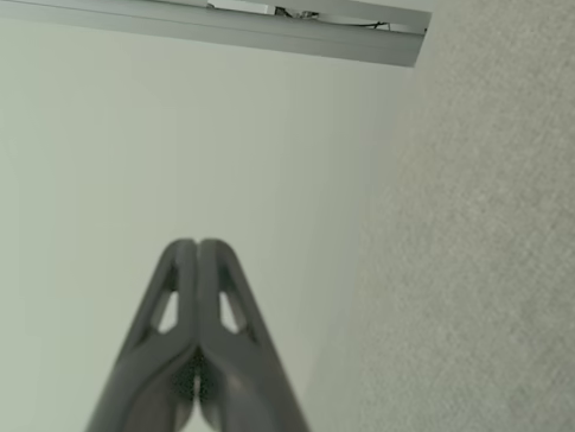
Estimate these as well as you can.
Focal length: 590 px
### Which is closest to the camera between pixel column 149, row 361 and pixel column 12, row 337?
pixel column 149, row 361

### i need the depth for pixel column 359, row 380
Round it.
around 40 centimetres

### Camera distance of pixel column 238, row 49? Round it.
around 67 centimetres

### Checking: how far is pixel column 12, row 337 from pixel column 32, row 119? Round it.
around 40 centimetres

